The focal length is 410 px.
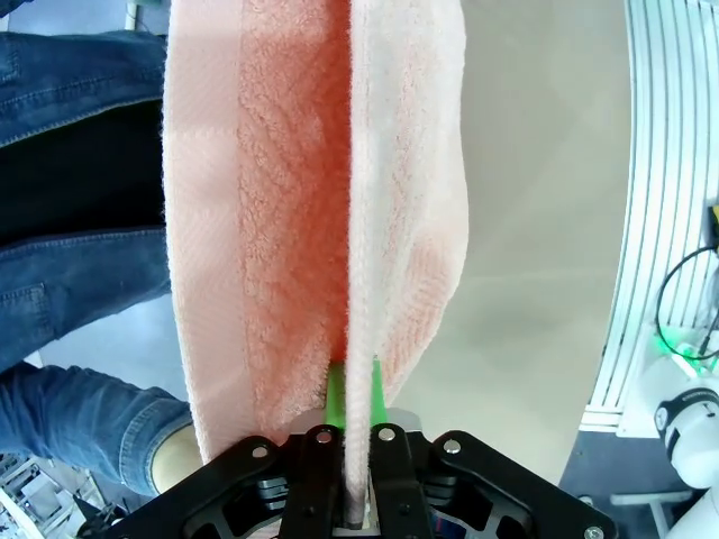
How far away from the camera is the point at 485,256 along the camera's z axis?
516mm

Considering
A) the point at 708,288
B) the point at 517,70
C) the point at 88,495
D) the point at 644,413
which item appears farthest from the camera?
the point at 88,495

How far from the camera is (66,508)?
291.2cm

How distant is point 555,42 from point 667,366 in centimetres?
56.2

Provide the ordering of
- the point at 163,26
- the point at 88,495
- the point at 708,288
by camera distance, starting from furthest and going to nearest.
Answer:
1. the point at 88,495
2. the point at 163,26
3. the point at 708,288

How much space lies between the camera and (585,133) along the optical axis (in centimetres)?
43.1

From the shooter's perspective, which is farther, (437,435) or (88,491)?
(88,491)

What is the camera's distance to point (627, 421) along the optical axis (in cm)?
64.0

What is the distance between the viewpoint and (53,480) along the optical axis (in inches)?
127.57

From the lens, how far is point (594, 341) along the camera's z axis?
498 millimetres

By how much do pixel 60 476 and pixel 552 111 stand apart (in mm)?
5030

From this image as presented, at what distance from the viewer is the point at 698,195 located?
1.672ft

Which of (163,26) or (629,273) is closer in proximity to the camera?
(629,273)

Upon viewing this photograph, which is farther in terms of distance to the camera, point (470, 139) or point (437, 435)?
point (437, 435)

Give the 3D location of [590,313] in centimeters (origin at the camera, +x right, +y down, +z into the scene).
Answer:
(31.5, 5.1, 49.1)

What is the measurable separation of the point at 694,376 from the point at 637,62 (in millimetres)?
526

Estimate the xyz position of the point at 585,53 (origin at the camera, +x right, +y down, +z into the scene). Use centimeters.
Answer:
(28.4, -27.9, 40.0)

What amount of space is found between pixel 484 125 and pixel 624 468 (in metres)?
1.892

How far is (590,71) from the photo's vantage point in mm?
406

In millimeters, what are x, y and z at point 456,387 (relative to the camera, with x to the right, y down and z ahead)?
(146, 167, 580)

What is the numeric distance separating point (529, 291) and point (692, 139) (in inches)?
16.24

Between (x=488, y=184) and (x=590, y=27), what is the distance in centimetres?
25.8

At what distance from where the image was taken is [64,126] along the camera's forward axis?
344 mm
